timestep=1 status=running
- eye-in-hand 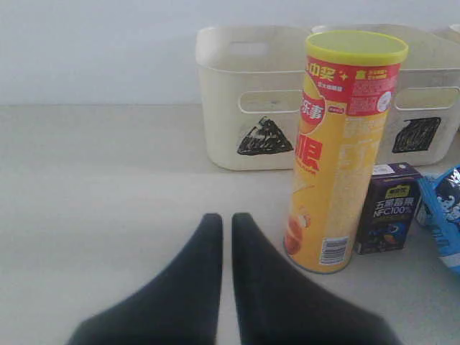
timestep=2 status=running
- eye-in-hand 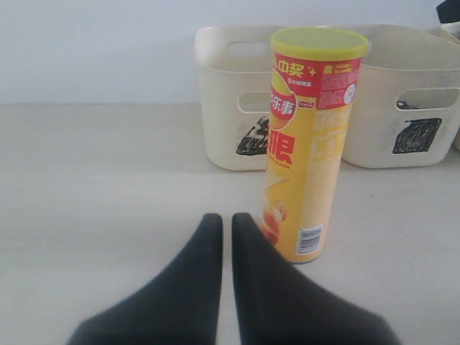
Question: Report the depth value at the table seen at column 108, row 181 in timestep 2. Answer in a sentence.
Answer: The depth is 465 mm.

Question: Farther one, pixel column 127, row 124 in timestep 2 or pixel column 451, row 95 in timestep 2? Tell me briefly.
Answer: Looks like pixel column 127, row 124 in timestep 2.

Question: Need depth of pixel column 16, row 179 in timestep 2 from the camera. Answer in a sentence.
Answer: The depth is 465 mm.

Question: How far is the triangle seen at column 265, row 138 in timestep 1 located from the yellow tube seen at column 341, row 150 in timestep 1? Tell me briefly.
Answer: roughly 194 mm

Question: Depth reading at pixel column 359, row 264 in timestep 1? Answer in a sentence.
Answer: The depth is 347 mm.

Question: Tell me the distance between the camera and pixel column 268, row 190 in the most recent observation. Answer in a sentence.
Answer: I'd estimate 320 mm.

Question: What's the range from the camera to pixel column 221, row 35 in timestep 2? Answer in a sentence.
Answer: It's about 593 mm away.

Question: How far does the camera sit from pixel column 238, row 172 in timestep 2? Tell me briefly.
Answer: About 483 mm from the camera.

